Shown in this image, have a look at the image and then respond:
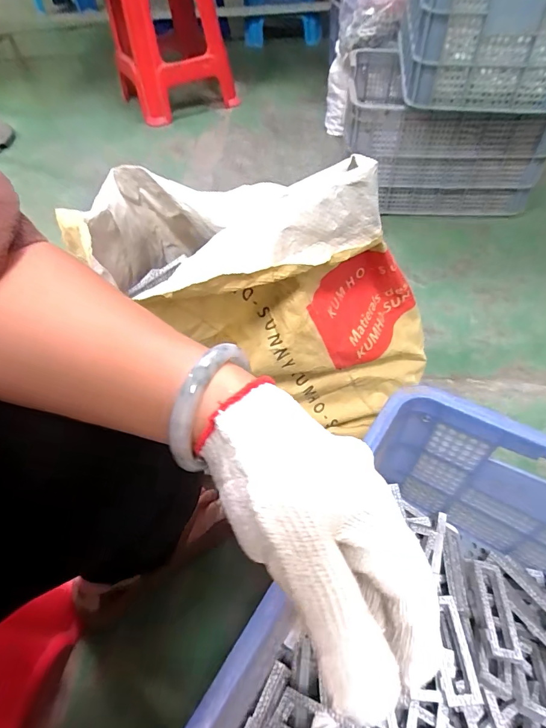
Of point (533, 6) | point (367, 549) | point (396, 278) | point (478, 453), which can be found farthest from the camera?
point (533, 6)

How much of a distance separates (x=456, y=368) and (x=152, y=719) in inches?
29.56

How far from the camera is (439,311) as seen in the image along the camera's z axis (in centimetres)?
91.0

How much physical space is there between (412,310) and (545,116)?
757 millimetres

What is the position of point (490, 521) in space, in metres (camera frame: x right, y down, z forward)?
(0.309, 0.223, 0.536)

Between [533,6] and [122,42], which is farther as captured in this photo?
[122,42]

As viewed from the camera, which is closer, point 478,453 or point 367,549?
point 367,549

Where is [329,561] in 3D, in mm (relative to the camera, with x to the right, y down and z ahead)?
(24, 80, 156)

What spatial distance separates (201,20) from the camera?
1.456 m

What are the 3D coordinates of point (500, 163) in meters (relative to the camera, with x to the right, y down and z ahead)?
(0.592, -0.510, 1.026)

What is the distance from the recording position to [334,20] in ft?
4.549

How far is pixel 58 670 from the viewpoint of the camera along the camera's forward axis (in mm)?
528

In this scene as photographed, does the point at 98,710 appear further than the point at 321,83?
No

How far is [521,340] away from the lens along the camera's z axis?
84.3 centimetres

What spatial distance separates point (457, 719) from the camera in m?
0.451

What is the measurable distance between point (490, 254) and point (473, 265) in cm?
6.8

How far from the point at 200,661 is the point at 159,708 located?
0.217 feet

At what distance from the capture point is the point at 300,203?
393 mm

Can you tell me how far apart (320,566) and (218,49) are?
1803mm

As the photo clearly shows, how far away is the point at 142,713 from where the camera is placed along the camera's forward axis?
49.0 centimetres

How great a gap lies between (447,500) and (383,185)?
2.864ft

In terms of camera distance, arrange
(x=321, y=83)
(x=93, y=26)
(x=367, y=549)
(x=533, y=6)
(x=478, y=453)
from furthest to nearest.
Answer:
1. (x=93, y=26)
2. (x=321, y=83)
3. (x=533, y=6)
4. (x=478, y=453)
5. (x=367, y=549)

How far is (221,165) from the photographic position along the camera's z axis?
1351mm
